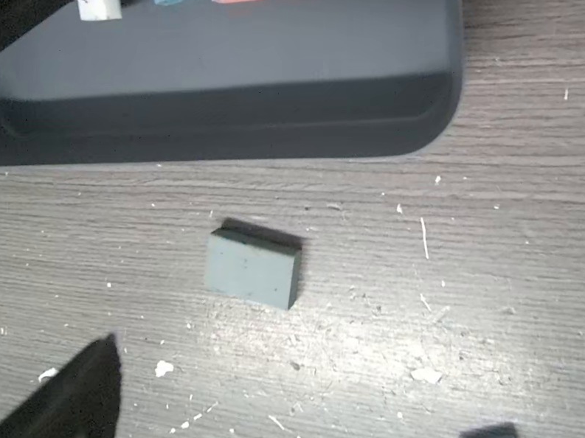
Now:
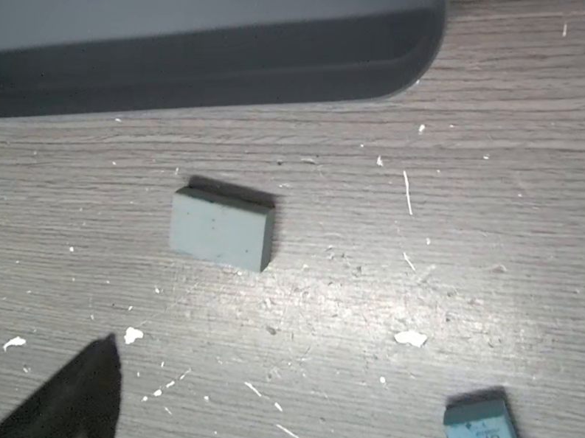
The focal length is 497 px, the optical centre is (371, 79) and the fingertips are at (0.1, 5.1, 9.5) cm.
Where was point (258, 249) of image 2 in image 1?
[286, 288]
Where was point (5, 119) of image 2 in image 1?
[55, 164]
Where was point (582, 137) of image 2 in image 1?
[583, 191]
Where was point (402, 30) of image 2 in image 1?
[421, 90]
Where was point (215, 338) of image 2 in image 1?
[241, 373]
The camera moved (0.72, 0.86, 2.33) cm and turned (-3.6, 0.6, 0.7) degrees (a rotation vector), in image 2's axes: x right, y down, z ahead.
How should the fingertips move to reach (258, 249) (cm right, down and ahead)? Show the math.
Match in image 1: (286, 288)
Lens distortion: small
Corrected for the turn = (286, 288) rotated by (3.6, -0.6, -0.7) degrees = (285, 254)
Disparity in x = 285 - 258 = 27 px
Pixels from centre = 285 - 371 = -86 px
Depth = (focal length · move right - pixels from centre · move ahead) / disparity = (497 · 0.72 - (-86) · 2.33) / 27 = (357.84 - (-200.38)) / 27 = 558.22 / 27 = 20.7 cm
Right of the camera ≈ -4.7 cm
Down from the camera ≈ 6.6 cm
Offset = (right, down, depth) - fingertips = (-4.7, 6.6, 20.7) - (0.1, 5.1, 9.5) = (-4.8, 1.5, 11.2) cm
Would the fingertips close on that exact spot? no
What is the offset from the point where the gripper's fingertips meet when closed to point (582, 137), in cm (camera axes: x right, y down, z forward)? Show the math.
Match in image 1: (583, 191)
Lens distortion: small, but non-square pixels can throw off triangulation
Depth by eye ≈ 18.0 cm
Right of the camera = (x - centre x) · depth / focal length = (582 - 371) · 18.0 / 497 = 7.6 cm
Down from the camera = (y - centre y) · depth / focal length = (137 - 79) · 18.0 / 497 = 2.1 cm
Offset = (right, down, depth) - fingertips = (7.6, 2.1, 18.0) - (0.1, 5.1, 9.5) = (7.5, -3.0, 8.5) cm
Would the fingertips close on that exact spot? no
